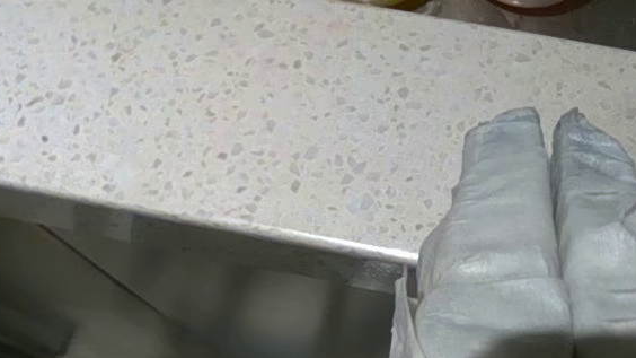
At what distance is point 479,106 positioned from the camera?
8.90 inches

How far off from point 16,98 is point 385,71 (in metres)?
0.114

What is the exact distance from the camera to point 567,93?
0.732 feet

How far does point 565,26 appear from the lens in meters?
0.487

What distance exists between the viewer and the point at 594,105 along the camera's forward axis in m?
0.222

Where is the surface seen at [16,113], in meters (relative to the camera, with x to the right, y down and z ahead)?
(-0.090, -0.020, 0.247)

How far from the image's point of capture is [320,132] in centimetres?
22.8

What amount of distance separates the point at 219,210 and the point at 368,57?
6.8 cm

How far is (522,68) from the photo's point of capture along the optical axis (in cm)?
22.9

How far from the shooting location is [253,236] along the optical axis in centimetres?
21.9

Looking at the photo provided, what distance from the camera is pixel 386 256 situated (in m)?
0.207

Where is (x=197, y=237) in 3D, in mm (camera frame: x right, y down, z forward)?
(-35, 18, 234)

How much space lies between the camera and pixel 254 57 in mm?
245

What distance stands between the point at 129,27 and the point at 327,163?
3.32 inches

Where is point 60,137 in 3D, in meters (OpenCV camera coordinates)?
(-0.076, -0.013, 0.241)
